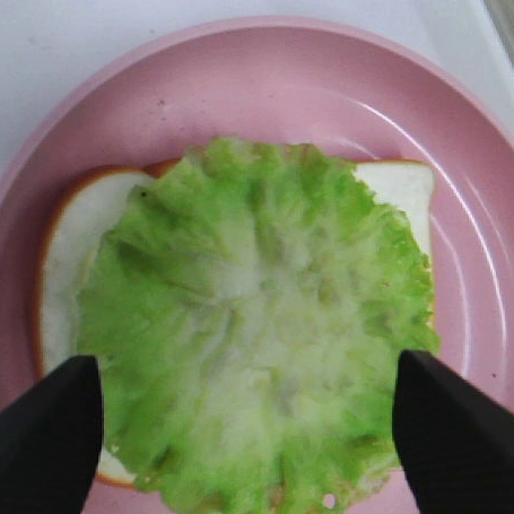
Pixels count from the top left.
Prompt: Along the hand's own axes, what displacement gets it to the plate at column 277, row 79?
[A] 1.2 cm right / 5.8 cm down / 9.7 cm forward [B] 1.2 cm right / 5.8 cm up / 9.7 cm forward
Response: [B]

